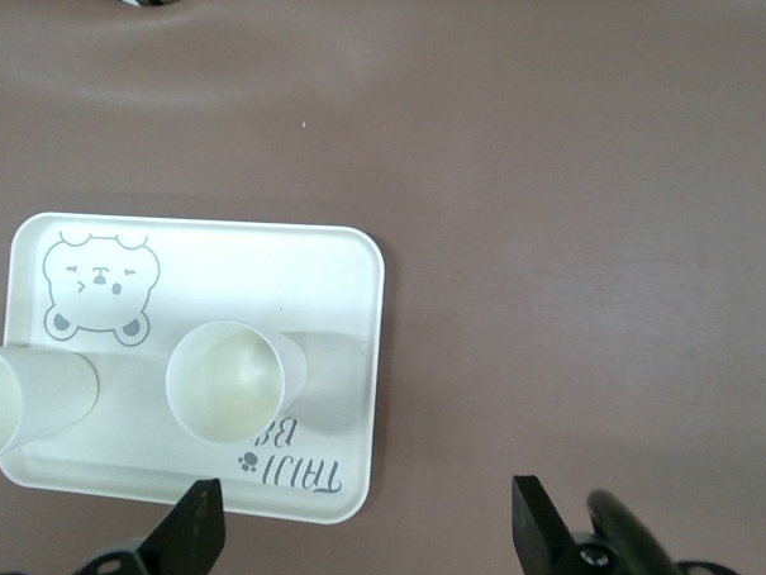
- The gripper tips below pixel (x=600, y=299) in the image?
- Yes
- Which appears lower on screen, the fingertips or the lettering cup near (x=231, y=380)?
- The fingertips
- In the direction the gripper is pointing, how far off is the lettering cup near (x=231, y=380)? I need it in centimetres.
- 21.5 cm
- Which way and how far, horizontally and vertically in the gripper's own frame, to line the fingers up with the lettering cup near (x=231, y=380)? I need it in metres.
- Left 0.118 m and down 0.023 m
